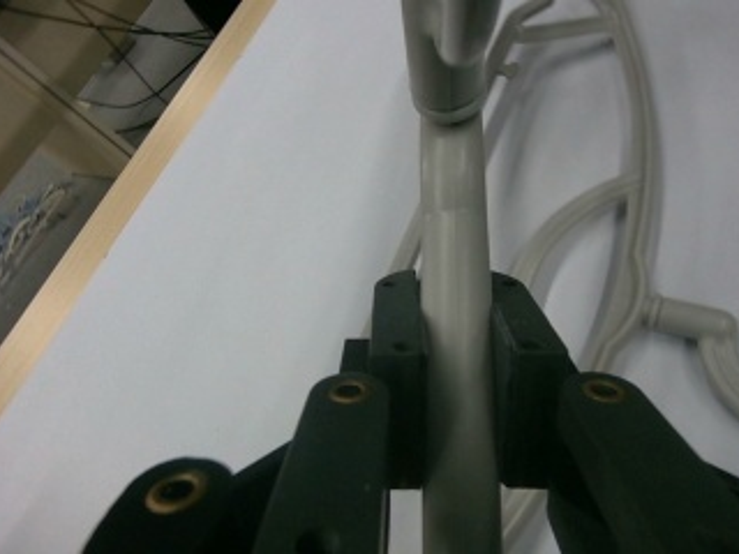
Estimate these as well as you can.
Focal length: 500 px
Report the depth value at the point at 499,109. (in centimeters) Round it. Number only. 27
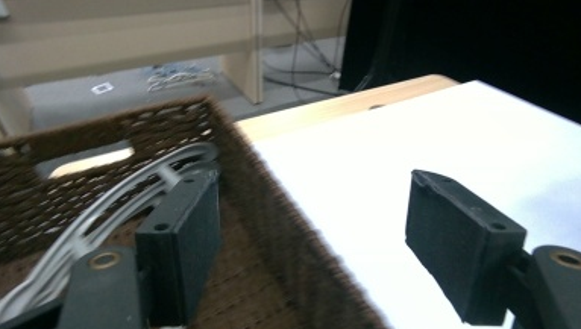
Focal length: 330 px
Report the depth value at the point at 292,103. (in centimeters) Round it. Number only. 194
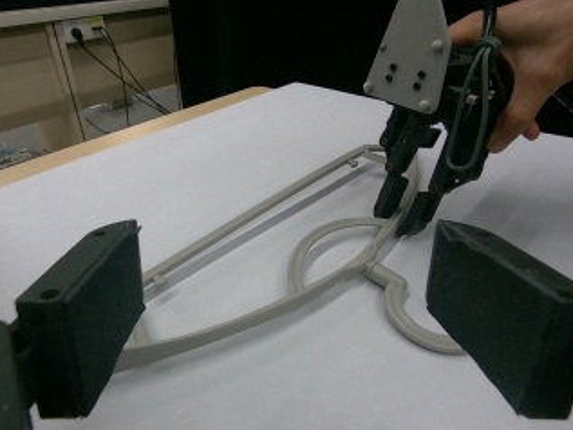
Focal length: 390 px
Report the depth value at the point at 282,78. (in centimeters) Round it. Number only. 137
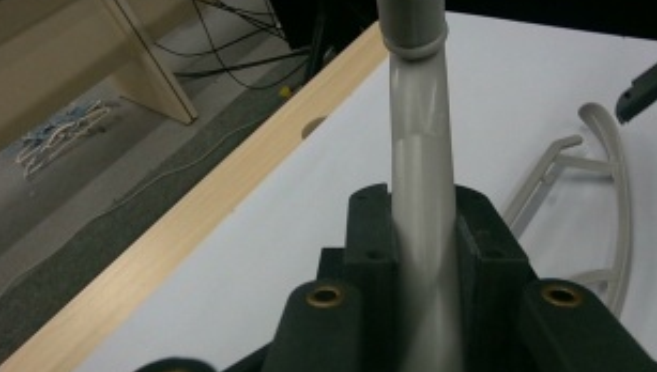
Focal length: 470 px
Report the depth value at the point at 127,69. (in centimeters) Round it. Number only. 186
